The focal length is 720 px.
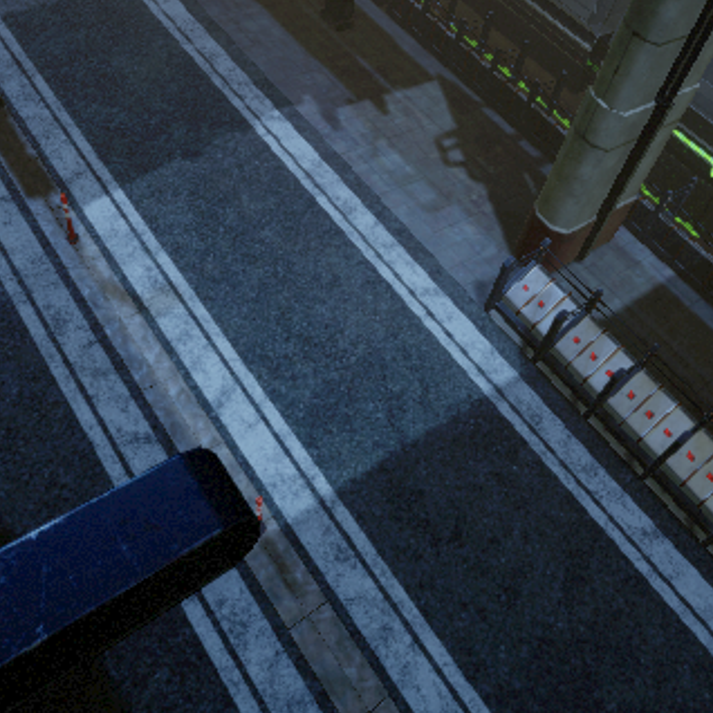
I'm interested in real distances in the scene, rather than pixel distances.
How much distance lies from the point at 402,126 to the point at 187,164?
441 cm

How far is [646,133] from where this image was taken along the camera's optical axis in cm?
1028

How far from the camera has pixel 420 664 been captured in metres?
8.86

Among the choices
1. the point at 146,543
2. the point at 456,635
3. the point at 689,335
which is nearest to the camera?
the point at 146,543

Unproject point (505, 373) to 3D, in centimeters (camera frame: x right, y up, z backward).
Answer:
(241, -23, -1130)

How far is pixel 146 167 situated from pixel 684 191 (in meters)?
9.97

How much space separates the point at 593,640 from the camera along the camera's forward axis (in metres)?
9.22

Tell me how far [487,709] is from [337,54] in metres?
12.9

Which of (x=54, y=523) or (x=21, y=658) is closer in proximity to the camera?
(x=21, y=658)

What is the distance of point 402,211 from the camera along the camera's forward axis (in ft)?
42.7

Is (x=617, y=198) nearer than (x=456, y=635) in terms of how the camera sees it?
No

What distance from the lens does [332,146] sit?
13734 millimetres

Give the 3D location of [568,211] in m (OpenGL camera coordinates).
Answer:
(3.47, 2.37, -11.17)

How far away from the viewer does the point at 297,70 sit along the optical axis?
49.0ft

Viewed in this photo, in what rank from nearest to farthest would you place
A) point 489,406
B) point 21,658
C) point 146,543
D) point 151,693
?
1. point 21,658
2. point 146,543
3. point 151,693
4. point 489,406

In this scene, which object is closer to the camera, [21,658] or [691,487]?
[21,658]

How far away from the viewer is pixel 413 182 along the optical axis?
13.5m

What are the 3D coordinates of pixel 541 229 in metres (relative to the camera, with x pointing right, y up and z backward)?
(3.17, 2.17, -11.72)

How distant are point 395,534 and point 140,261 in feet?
19.0

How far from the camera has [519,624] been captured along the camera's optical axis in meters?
9.22

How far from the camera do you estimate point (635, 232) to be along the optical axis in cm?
1342

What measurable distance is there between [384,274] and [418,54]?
6851 millimetres

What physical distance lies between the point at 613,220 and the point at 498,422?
4563 millimetres
